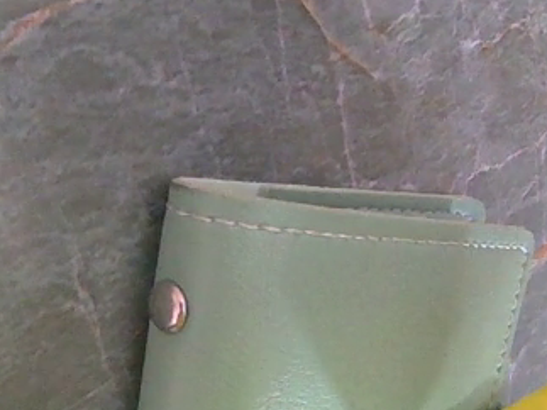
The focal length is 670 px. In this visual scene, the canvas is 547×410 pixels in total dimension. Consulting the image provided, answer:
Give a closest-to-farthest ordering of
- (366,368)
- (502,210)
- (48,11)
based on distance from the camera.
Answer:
1. (48,11)
2. (366,368)
3. (502,210)

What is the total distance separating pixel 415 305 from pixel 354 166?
0.084 feet

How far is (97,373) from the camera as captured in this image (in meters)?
0.086

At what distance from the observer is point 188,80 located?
8.9 cm

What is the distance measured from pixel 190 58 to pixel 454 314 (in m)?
0.060

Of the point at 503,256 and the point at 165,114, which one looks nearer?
the point at 165,114

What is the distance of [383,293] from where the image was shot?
0.322 ft

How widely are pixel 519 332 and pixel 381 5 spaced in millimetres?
93

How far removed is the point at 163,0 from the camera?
3.35 inches

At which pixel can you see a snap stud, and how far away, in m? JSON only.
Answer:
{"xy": [170, 305], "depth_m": 0.082}

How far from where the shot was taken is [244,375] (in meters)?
0.085

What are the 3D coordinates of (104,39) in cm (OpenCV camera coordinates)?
(-2.0, -2.0, 8.1)

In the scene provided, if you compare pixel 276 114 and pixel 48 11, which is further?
pixel 276 114

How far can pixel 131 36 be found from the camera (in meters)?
0.083

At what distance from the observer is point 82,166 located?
0.081 m

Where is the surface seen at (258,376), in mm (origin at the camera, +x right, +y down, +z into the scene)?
(-2, 23, 86)

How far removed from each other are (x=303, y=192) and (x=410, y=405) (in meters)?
0.040

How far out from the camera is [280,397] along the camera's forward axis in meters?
0.089
